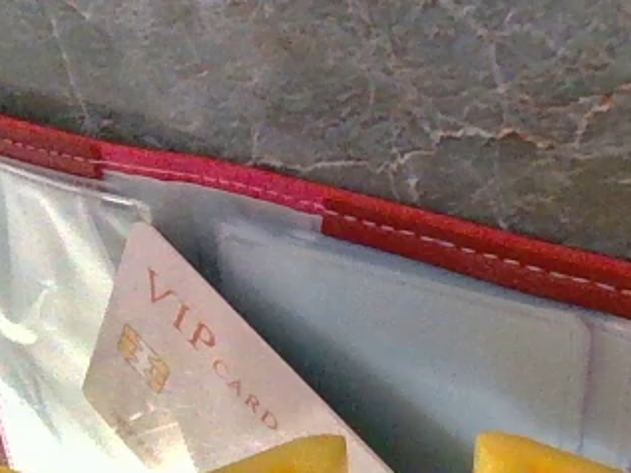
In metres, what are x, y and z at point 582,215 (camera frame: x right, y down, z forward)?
(0.033, -0.003, 0.094)

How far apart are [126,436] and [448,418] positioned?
69mm

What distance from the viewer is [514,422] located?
0.10 metres

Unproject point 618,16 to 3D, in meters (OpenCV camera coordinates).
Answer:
(0.033, -0.024, 0.081)

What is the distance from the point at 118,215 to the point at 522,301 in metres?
0.07

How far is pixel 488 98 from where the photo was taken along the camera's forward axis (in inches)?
3.72

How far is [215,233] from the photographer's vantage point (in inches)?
4.80

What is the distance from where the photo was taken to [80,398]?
0.16 metres

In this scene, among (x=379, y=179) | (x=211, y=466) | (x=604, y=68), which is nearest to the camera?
(x=604, y=68)

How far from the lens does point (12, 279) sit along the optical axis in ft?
0.51

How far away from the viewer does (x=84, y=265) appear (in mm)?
138

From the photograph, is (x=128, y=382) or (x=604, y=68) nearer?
(x=604, y=68)

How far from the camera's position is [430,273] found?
4.09 inches

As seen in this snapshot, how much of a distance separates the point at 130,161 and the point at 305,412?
4.9 centimetres

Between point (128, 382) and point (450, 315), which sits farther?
point (128, 382)

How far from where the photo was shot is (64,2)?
0.13 m

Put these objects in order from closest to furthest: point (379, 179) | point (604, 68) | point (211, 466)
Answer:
point (604, 68)
point (379, 179)
point (211, 466)

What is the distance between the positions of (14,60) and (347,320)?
0.08m

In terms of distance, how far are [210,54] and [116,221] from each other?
0.103 feet

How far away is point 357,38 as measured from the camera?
0.10 meters

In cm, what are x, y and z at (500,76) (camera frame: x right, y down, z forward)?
(2.3, -2.0, 9.2)

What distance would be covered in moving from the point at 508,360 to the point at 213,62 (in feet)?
0.20
